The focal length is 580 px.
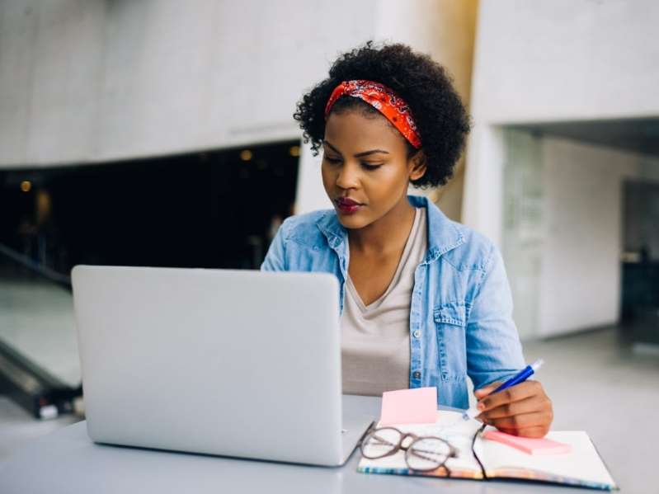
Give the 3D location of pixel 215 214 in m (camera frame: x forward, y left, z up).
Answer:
(11.98, 2.35, 0.68)

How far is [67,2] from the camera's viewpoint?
9.70 metres

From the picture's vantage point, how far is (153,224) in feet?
45.8

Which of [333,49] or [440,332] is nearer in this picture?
[440,332]

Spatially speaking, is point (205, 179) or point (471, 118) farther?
point (205, 179)

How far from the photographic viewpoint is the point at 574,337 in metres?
7.80

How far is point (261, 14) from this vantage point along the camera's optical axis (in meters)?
6.55

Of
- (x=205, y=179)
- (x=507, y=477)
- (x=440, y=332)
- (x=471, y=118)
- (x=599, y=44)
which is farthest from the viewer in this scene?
(x=205, y=179)

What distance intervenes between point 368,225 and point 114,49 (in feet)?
27.2

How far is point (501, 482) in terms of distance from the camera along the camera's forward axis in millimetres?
859

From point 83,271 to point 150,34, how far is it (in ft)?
26.0

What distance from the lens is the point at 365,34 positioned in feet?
18.6

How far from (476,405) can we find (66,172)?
12615mm

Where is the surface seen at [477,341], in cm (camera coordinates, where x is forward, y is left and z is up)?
(144, -37, -23)

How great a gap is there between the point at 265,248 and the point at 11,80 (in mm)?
5555

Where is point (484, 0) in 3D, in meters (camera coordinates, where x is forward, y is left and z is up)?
(6.00, -1.60, 2.55)

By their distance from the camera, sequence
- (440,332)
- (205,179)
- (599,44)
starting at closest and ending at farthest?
(440,332), (599,44), (205,179)

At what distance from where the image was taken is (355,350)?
1.46 meters

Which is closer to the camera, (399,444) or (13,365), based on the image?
(399,444)

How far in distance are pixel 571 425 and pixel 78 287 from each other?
3922 mm

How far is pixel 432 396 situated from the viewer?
107 cm

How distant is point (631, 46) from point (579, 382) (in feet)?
10.1

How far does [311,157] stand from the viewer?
19.4 ft
